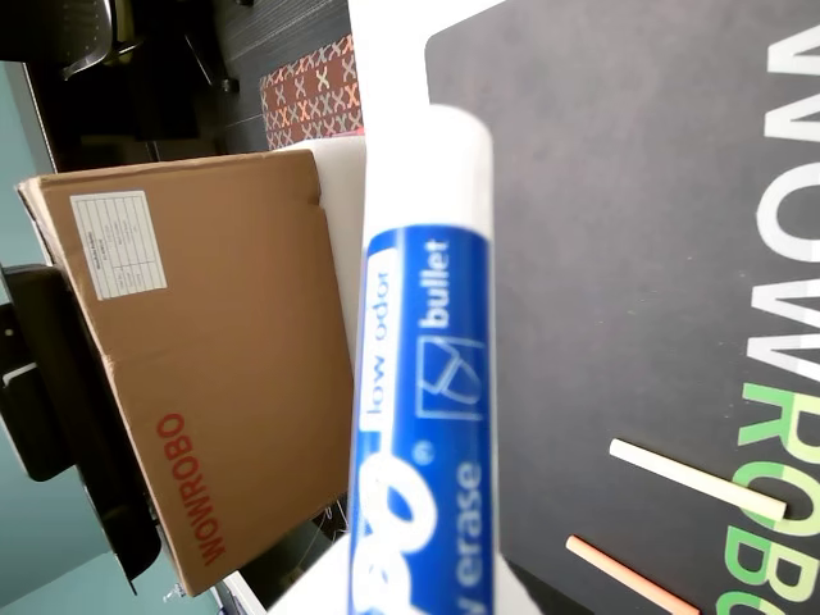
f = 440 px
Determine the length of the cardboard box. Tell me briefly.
Approximately 16.0 inches.
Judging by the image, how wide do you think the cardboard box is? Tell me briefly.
8.7 inches, roughly.
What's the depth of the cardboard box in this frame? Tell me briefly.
Around 16.2 inches.
